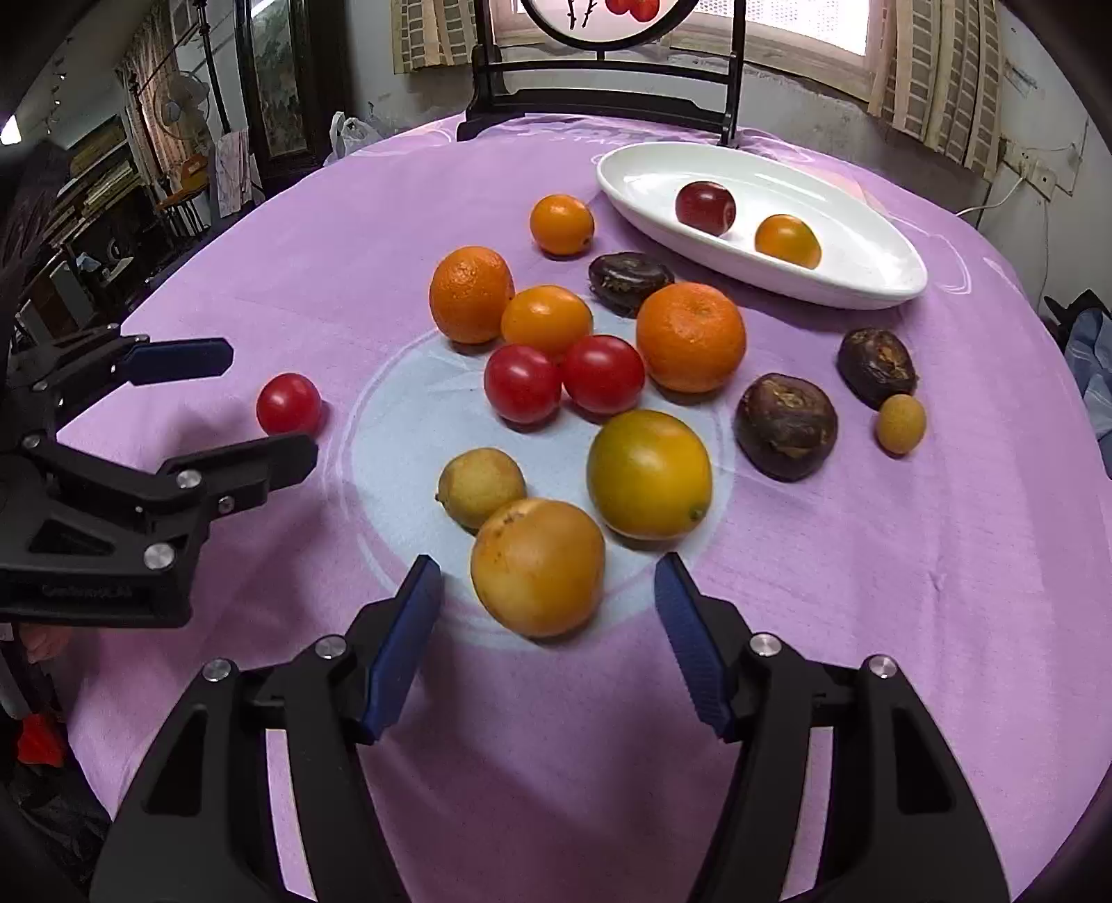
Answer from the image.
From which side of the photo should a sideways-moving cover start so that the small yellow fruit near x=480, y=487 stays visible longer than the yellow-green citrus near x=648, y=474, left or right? Right.
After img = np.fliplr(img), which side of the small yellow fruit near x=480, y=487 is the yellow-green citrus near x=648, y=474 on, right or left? Left.
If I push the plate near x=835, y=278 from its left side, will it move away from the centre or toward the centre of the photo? Away from the centre.
